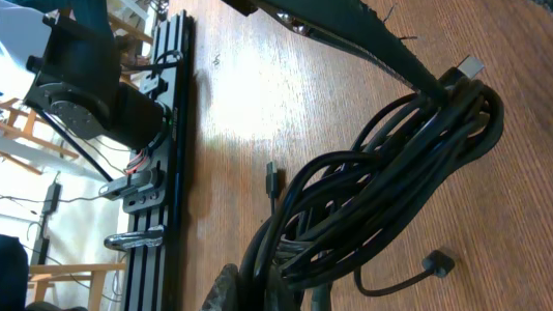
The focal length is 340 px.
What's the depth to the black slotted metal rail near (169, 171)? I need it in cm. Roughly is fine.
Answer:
Roughly 37 cm
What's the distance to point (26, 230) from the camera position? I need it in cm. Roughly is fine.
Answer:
Roughly 207 cm
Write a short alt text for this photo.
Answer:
A bundled black cable above a wooden tabletop, with a metal rail and wooden furniture off to the side.
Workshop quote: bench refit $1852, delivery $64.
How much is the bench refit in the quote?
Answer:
The bench refit is $1852.
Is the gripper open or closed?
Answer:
Can't tell for sure
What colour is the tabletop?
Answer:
Brown
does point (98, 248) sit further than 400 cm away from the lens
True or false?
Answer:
False
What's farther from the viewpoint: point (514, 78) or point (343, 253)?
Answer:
Point (514, 78)
